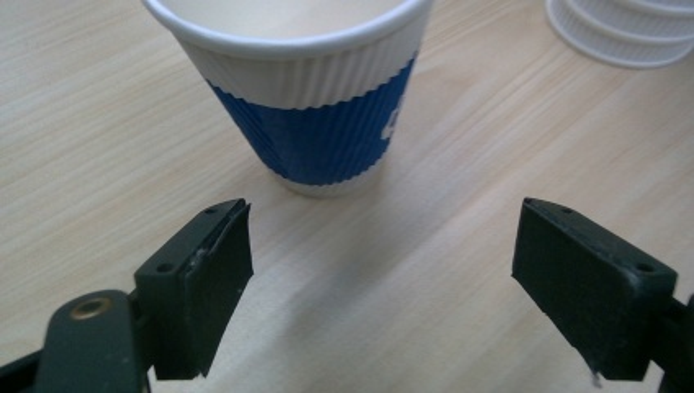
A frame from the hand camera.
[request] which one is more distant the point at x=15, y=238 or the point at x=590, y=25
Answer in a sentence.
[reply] Of the point at x=15, y=238 and the point at x=590, y=25, the one with the larger depth is the point at x=590, y=25.
